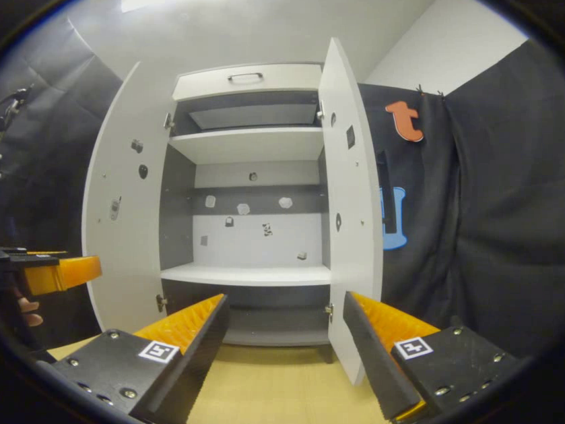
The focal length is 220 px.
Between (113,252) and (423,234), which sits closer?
(113,252)

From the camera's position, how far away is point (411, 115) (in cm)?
83.1

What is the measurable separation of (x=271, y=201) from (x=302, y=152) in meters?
0.23

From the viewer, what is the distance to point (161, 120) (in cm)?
50.3

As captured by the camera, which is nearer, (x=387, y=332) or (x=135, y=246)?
(x=387, y=332)

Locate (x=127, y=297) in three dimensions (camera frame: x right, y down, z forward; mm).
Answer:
(-348, 220, 356)

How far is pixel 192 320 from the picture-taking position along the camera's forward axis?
10.8cm

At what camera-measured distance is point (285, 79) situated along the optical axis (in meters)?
0.56

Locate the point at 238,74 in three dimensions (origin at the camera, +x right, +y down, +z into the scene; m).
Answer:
(-0.142, -0.495, 0.547)

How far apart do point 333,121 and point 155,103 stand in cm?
48.6

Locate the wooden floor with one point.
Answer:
(277,391)

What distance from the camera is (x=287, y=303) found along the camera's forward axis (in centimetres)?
75.1

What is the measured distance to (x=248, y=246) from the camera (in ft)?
2.47

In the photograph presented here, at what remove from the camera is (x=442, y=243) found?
781 mm

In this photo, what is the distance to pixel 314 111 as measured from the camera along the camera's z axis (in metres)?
0.69

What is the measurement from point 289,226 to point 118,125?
25.31 inches

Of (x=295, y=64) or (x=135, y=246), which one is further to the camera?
(x=295, y=64)

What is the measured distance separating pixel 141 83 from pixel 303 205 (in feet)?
2.27
